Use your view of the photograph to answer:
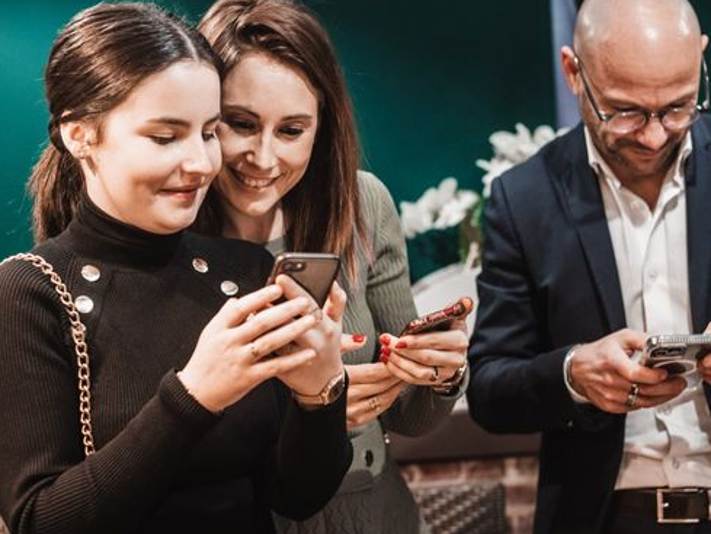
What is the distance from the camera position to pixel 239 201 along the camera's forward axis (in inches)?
79.7

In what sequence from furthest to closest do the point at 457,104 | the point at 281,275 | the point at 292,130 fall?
the point at 457,104
the point at 292,130
the point at 281,275

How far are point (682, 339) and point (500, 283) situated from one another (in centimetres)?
49

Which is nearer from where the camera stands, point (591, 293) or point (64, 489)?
point (64, 489)

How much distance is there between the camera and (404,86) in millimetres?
4311

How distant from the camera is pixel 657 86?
2184 mm

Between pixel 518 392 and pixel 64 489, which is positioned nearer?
pixel 64 489

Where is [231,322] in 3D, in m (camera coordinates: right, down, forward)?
(-0.15, 0.07, 1.46)

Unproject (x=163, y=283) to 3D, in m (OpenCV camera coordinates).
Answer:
(-0.27, 0.02, 1.67)

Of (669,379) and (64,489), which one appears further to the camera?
(669,379)

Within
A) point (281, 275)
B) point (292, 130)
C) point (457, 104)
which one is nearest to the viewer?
point (281, 275)

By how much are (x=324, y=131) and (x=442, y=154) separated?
2184 mm

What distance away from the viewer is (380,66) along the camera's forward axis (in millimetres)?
4308

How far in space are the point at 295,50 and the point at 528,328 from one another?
2.35 ft

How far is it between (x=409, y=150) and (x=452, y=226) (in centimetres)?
34

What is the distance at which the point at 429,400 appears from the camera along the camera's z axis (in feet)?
6.92

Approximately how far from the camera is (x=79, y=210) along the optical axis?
5.53 ft

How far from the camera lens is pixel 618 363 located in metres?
2.02

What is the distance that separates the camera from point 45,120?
4268mm

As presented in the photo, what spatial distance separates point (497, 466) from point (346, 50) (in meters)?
1.60

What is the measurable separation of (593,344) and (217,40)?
2.76 feet

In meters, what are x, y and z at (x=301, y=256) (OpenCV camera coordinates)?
(-0.07, -0.01, 1.45)

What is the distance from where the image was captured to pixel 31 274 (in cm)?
157
